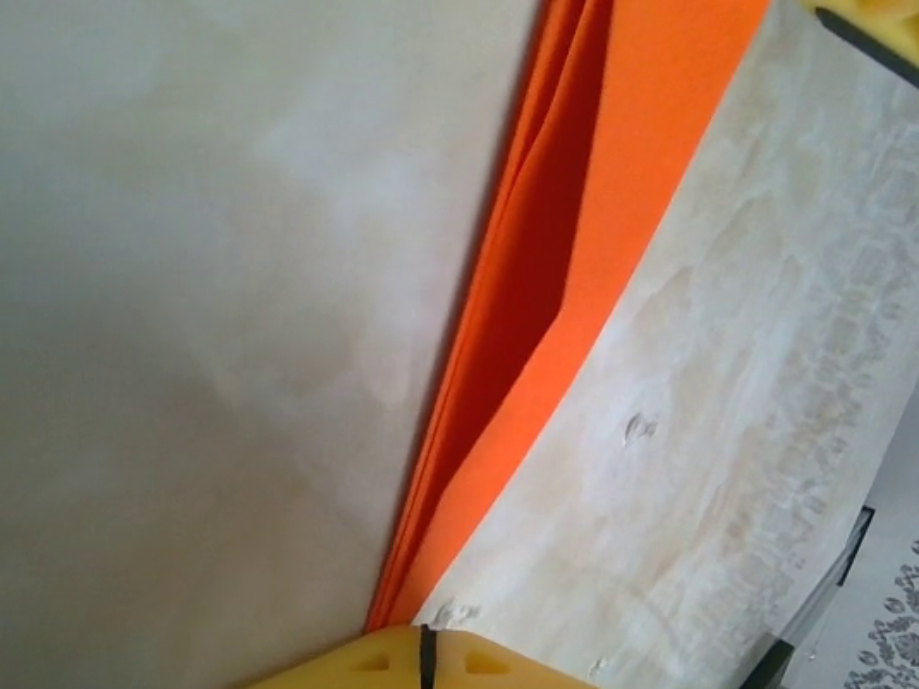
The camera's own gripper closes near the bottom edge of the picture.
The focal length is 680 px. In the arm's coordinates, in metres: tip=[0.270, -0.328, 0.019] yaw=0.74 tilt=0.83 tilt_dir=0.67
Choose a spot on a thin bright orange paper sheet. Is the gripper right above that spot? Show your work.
Thin bright orange paper sheet: pixel (627, 78)
Going straight down, the gripper lands at: (402, 645)
Offset right in the image ≈ 0.036 m
Offset up in the image ≈ 0.072 m
Image right, in the arm's axes = (cos(yaw), sin(yaw)) = (cos(0.74), sin(0.74)) = (0.738, 0.674)
Image up, in the arm's axes = (-sin(yaw), cos(yaw)) = (-0.674, 0.738)
Move = offset right · image right + offset up · image up = 0.036 · (0.738, 0.674) + 0.072 · (-0.674, 0.738) = (-0.022, 0.077) m
Target = tip + move = (0.270, -0.328) + (-0.022, 0.077) = (0.248, -0.251) m
Length of the move = √((-0.022)² + 0.077²) = 0.080 m
Lined up (within 0.02 m)? 0.080 ≥ 0.02, so no
